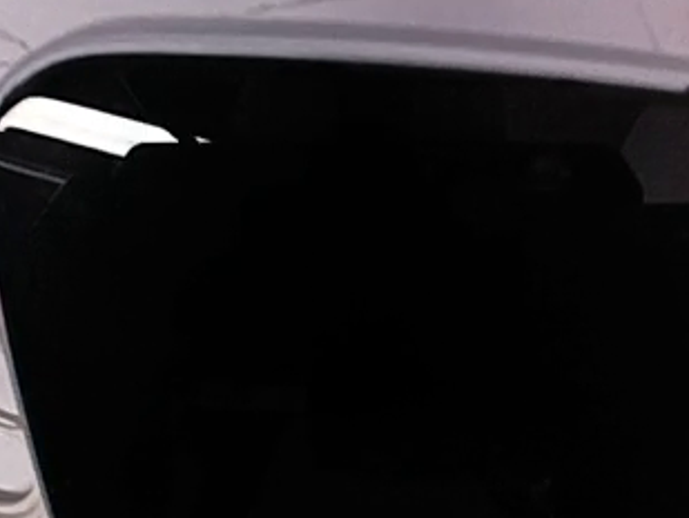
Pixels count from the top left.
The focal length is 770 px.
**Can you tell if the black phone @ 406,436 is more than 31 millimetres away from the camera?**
yes

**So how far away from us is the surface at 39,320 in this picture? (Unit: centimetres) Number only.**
6.4

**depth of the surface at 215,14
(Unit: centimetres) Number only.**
9.9

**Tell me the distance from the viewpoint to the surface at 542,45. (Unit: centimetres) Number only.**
10.0

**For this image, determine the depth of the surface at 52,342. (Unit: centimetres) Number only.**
6.5

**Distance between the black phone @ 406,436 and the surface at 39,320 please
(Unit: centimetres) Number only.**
3.4

